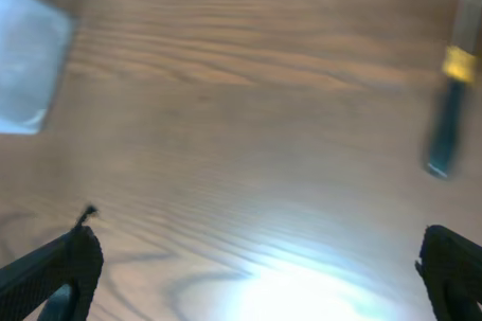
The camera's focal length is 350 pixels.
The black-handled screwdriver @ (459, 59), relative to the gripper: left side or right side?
right

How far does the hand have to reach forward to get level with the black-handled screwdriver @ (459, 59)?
196 mm

